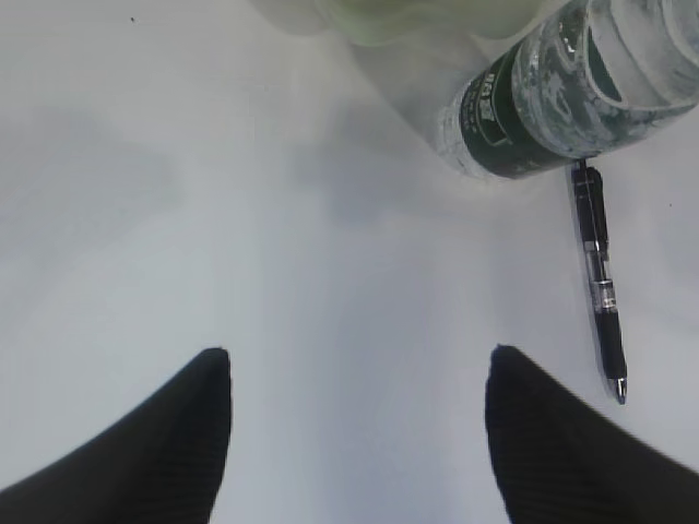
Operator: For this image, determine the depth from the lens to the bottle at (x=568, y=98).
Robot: Along the camera's viewing axis, the bottle at (x=568, y=98) is 185 mm out.
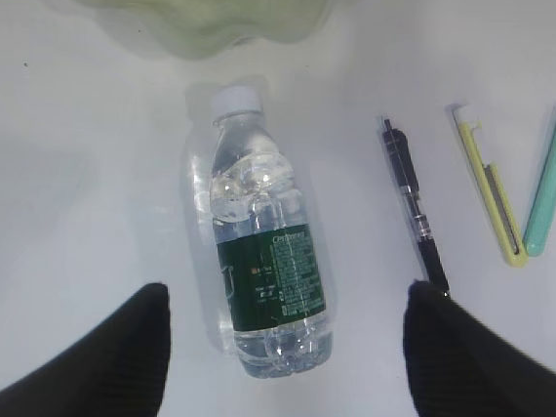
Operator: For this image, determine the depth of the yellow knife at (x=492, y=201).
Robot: Along the camera's viewing axis, the yellow knife at (x=492, y=201) is 364 mm out.
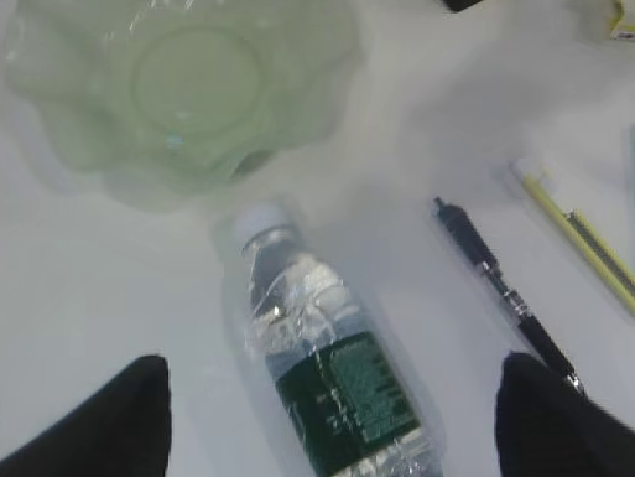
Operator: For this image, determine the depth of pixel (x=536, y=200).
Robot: Along the camera's viewing axis, pixel (x=536, y=200) is 397 mm out.
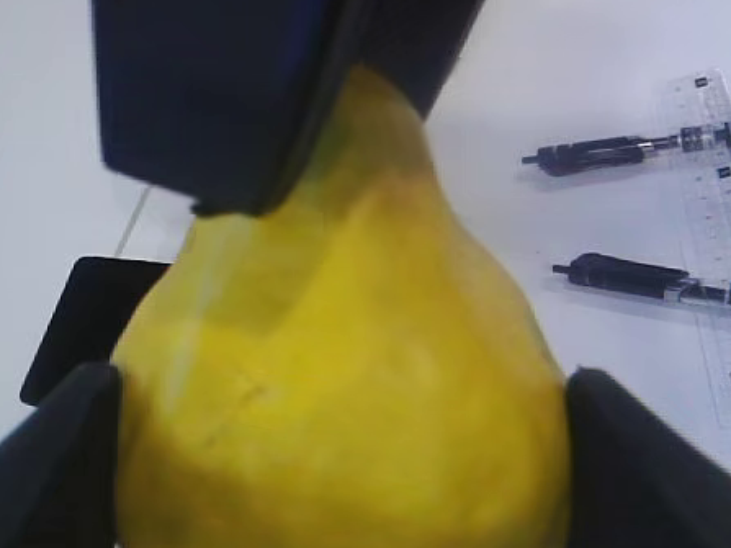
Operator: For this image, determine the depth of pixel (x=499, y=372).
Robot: Along the camera's viewing axis, pixel (x=499, y=372) is 100 mm out.
